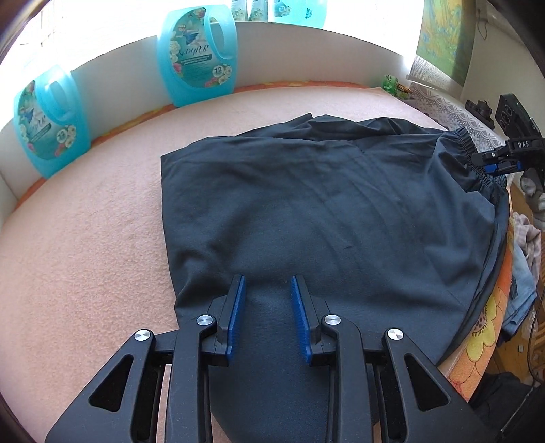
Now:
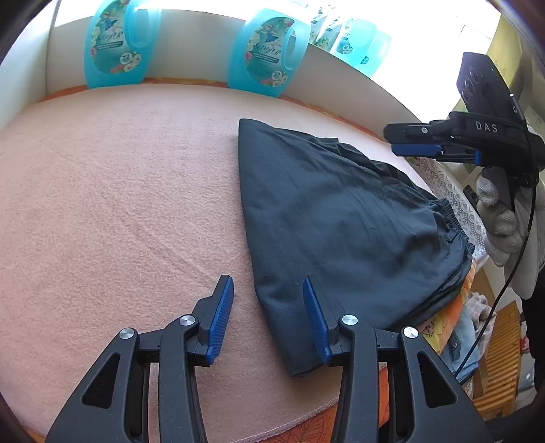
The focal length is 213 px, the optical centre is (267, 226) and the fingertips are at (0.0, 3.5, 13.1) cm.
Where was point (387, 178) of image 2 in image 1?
[374, 138]
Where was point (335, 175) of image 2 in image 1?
[299, 167]
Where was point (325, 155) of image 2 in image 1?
[289, 145]
